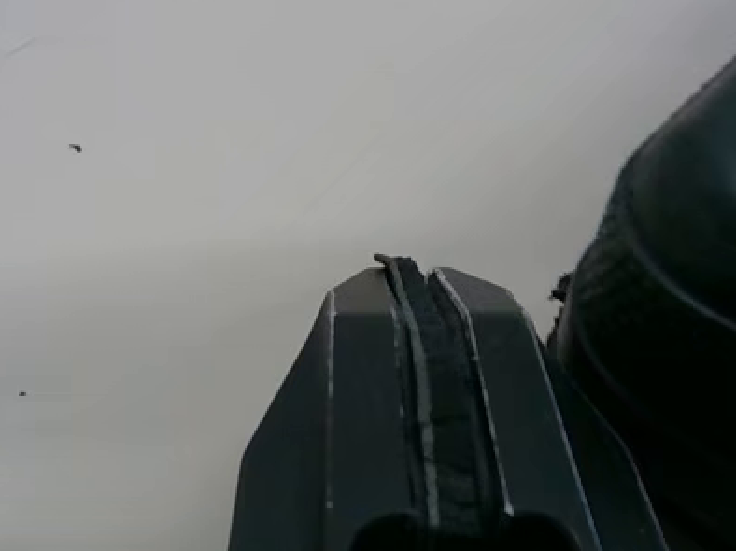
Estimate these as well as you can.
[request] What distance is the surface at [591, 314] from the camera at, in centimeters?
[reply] 6.8 centimeters
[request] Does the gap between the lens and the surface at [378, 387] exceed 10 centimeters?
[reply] no
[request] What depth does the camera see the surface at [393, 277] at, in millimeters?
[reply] 84 millimeters
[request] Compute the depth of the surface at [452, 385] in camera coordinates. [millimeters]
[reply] 65 millimeters
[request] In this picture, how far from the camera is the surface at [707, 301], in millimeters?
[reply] 61 millimeters
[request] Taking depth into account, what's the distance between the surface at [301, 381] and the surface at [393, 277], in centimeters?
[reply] 2.2 centimeters
